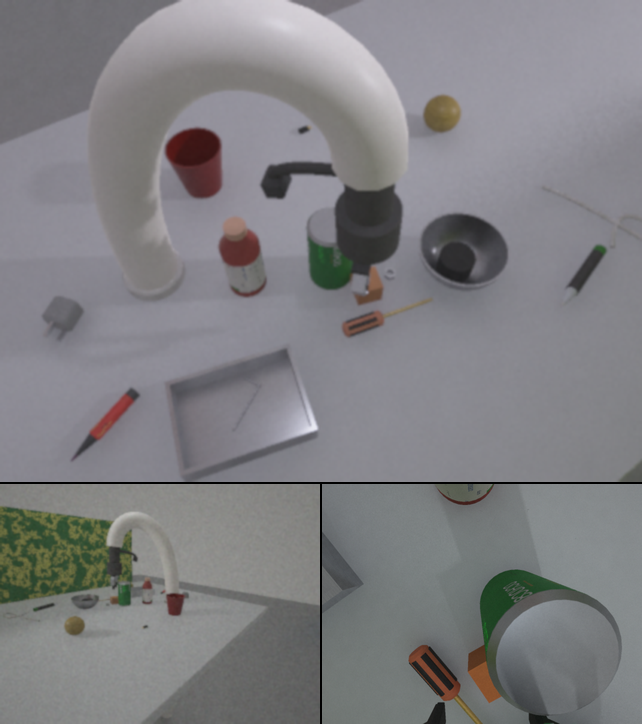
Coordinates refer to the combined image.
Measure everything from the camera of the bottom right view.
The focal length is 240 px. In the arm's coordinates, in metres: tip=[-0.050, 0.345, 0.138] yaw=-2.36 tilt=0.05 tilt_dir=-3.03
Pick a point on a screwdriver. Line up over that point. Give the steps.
Screwdriver: at (438, 677)
Going straight down, the gripper lands at: (483, 677)
Gap right in the image ≈ -0.042 m
Gap up in the image ≈ -0.007 m
Image right, in the arm's axes = (cos(yaw), sin(yaw)) = (cos(-2.36), sin(-2.36)) = (-0.710, -0.704)
Image up, in the arm's axes = (-sin(yaw), cos(yaw)) = (0.704, -0.710)
Move = gap right * image right + gap up * image up = -0.042 * (-0.710, -0.704) + (-0.007) * (0.704, -0.710) = (0.025, 0.035) m
Goal = tip + move = (-0.050, 0.345) + (0.025, 0.035) = (-0.025, 0.380) m
Length of the move = sqrt(0.025^2 + 0.035^2) = 0.043 m
Lined up before the move (within 0.02 m)? 0.043 >= 0.02, so no
